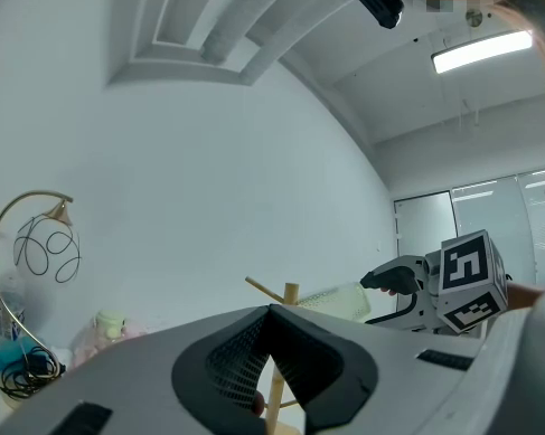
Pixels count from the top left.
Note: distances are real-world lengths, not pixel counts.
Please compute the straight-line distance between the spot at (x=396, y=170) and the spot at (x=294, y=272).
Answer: approximately 292.6 centimeters
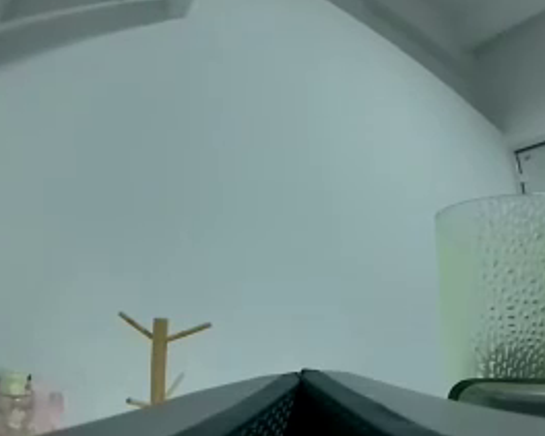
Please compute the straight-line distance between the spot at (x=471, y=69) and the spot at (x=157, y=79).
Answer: approximately 297.7 centimeters
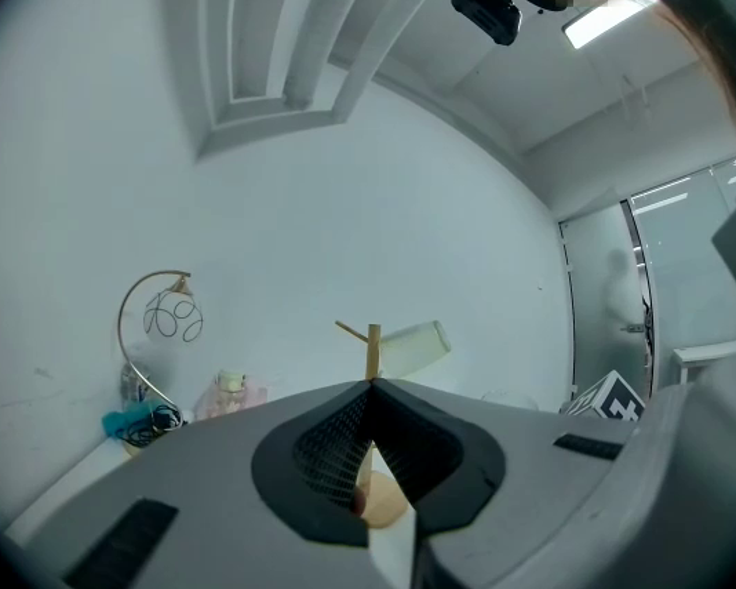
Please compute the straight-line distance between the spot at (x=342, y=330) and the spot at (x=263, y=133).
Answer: approximately 82.9 centimeters
